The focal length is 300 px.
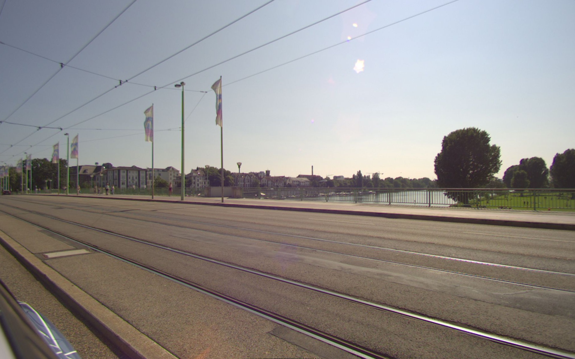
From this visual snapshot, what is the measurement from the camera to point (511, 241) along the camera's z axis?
305 inches

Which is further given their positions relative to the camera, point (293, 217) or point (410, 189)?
point (410, 189)

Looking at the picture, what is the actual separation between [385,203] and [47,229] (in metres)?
17.7

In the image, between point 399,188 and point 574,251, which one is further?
point 399,188

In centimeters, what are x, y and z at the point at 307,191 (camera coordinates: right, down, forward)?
(193, 101, 2405)

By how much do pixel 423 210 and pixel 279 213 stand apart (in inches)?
299

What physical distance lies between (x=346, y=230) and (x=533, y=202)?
1158 cm

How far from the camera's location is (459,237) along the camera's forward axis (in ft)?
27.4

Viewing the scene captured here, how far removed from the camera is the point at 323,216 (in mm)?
15115

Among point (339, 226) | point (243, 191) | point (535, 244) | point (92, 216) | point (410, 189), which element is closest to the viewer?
point (535, 244)

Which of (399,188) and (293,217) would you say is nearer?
(293,217)

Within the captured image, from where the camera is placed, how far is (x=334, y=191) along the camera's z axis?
22395mm

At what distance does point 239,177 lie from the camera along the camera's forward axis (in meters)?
29.2

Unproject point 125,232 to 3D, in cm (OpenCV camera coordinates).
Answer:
(-469, 157, 888)

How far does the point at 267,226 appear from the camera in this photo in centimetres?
1004

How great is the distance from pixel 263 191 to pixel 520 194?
18.5 meters

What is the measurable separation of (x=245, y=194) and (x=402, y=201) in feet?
49.2

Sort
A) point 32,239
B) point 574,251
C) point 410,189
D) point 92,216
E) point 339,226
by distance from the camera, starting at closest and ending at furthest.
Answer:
point 574,251, point 32,239, point 339,226, point 92,216, point 410,189

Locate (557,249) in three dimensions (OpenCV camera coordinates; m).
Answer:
(6.20, 1.55, 6.75)

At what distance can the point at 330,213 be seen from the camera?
1645 centimetres

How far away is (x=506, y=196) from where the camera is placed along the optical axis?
51.4 ft

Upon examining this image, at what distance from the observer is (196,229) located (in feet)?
31.9

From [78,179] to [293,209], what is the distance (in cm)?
4633
